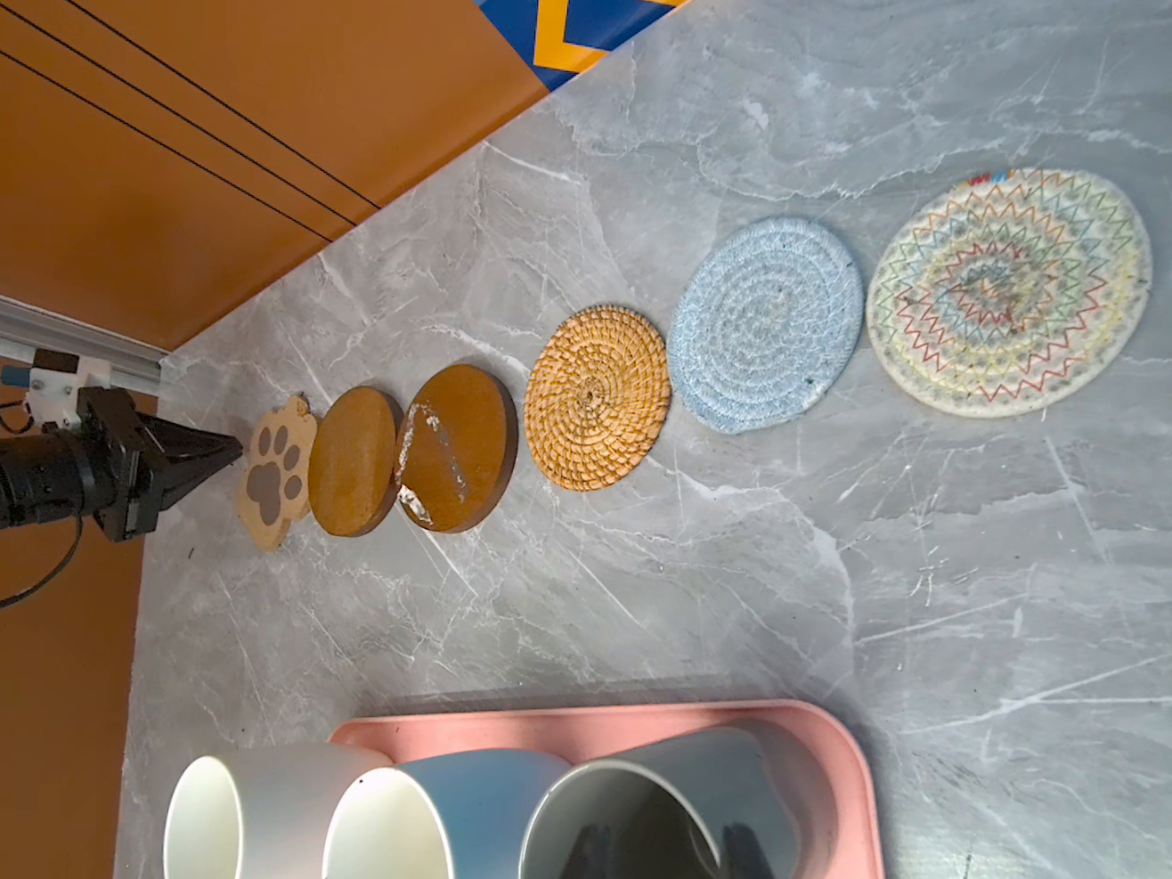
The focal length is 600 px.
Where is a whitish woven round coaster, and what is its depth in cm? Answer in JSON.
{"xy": [1012, 282], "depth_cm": 25.4}
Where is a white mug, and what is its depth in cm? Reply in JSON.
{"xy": [252, 799], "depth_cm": 30.8}
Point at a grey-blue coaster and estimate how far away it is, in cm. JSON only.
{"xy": [769, 313], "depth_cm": 30.8}
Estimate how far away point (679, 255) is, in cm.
35.0
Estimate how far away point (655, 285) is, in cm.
35.5
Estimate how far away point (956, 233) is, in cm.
26.9
